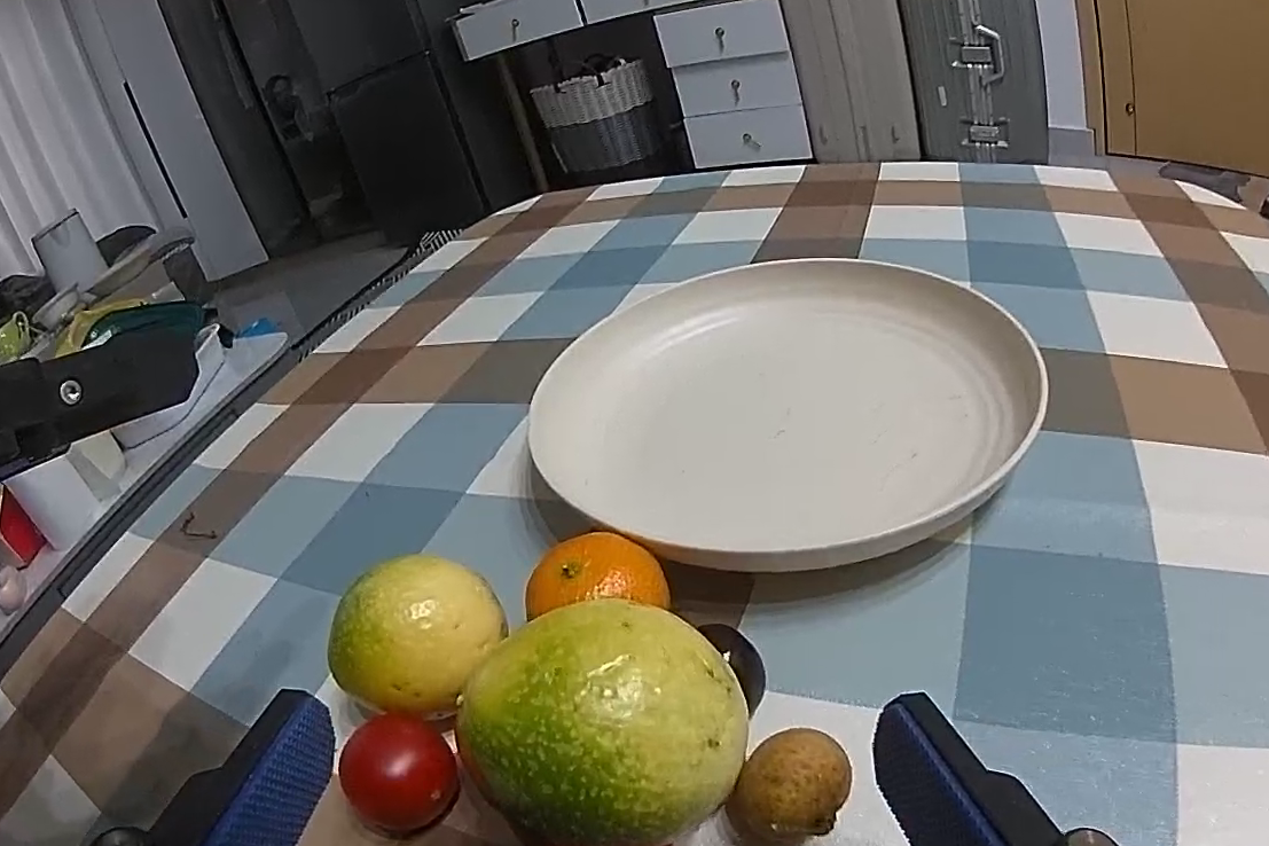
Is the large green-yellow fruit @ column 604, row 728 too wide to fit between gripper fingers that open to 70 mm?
no

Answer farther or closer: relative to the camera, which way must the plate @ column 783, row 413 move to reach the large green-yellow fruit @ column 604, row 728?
closer

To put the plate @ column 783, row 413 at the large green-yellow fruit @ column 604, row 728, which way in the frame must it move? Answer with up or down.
down

